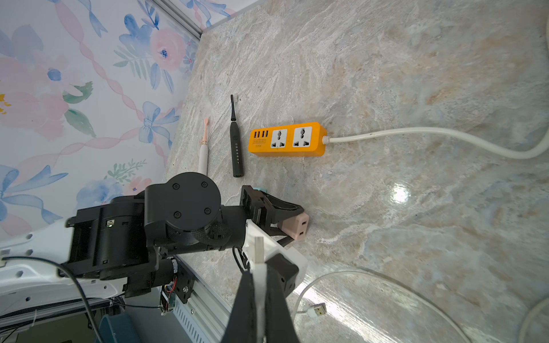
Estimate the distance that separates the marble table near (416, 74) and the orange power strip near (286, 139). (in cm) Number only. 20.8
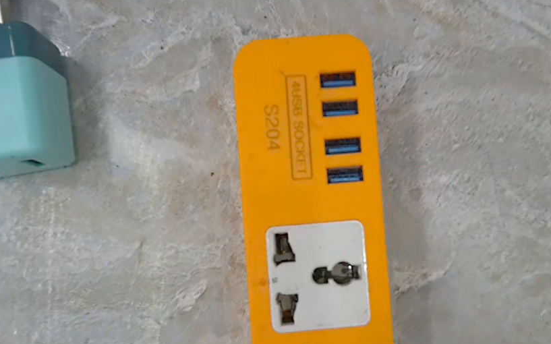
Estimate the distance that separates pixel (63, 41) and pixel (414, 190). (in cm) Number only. 15.4
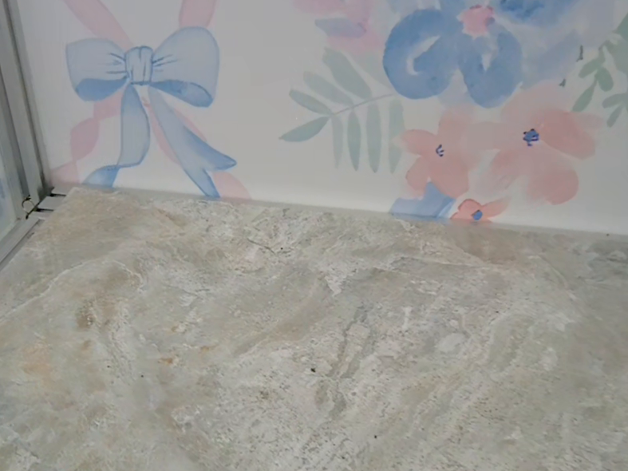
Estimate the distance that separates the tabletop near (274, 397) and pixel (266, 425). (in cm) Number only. 2.0
